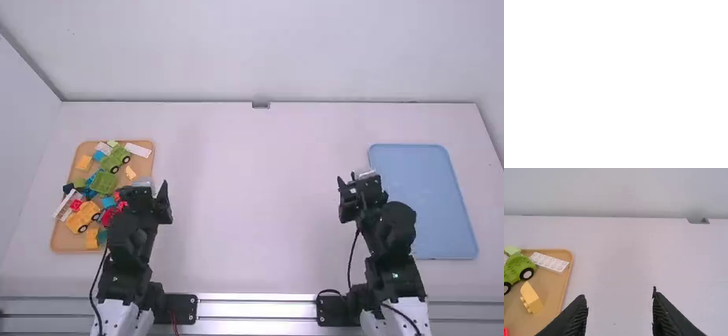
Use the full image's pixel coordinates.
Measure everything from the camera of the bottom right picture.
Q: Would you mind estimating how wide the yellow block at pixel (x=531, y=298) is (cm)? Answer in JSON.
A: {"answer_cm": 2.8}
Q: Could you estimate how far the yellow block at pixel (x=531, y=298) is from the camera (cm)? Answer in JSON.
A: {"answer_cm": 28.3}
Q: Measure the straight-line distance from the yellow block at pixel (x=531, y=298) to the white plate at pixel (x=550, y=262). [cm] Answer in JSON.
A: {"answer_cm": 10.7}
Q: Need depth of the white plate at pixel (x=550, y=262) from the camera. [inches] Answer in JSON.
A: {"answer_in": 14.9}
